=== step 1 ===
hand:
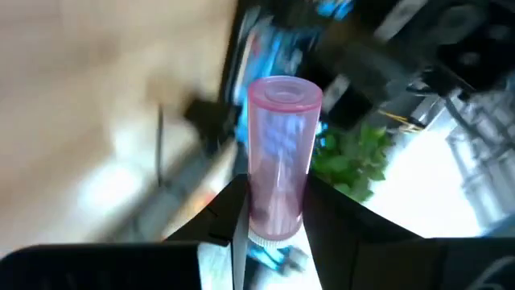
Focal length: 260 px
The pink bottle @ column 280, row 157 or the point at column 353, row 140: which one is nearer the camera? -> The pink bottle @ column 280, row 157
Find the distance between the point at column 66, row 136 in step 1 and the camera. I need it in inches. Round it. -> 11 inches
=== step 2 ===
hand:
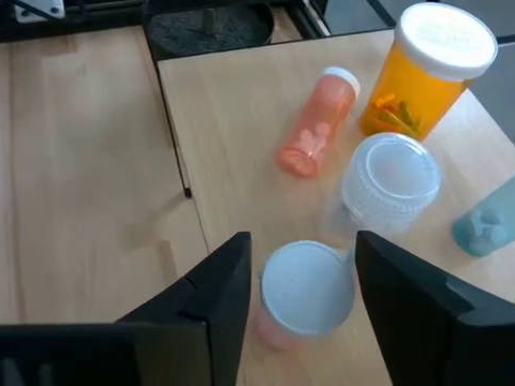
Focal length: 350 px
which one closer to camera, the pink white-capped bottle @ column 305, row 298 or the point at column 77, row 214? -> The pink white-capped bottle @ column 305, row 298
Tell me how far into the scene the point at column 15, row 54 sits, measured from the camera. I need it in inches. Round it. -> 16 inches
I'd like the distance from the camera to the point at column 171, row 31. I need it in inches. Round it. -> 12 inches
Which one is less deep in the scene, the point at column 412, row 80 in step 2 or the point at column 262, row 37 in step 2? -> The point at column 412, row 80 in step 2
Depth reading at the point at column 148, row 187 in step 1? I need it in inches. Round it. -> 21 inches
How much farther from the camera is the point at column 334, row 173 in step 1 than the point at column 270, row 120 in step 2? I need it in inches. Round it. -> 10 inches
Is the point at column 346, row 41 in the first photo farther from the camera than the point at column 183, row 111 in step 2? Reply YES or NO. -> NO
